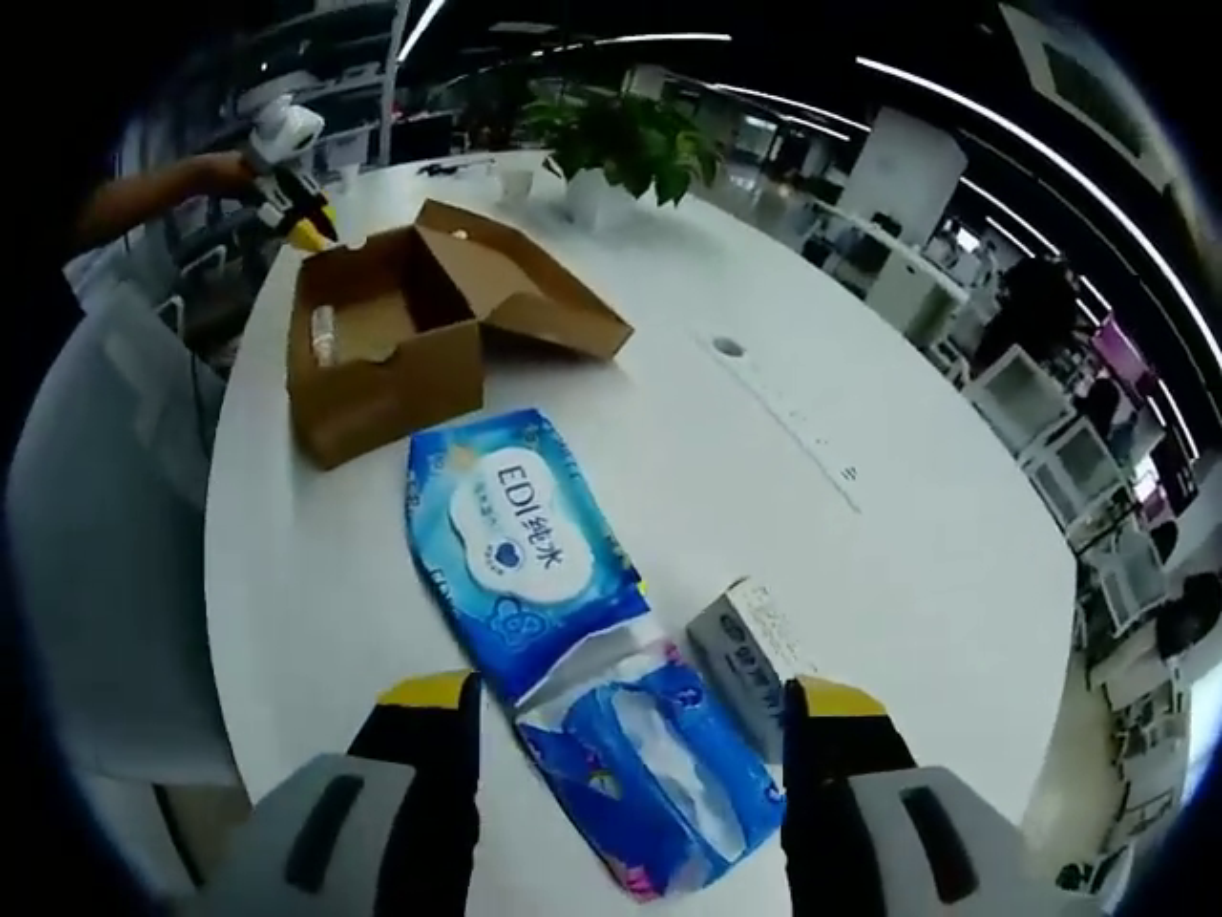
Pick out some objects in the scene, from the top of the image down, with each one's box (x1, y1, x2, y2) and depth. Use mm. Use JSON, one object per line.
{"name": "brown cardboard box", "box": [286, 201, 632, 468], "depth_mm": 404}
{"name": "small white bottle", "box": [311, 306, 338, 369], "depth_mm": 312}
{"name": "blue wet wipes pack", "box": [407, 409, 647, 705], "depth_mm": 236}
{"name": "small white box", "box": [687, 577, 815, 762], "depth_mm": 204}
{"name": "blue wet wipes pack", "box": [516, 644, 785, 900], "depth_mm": 149}

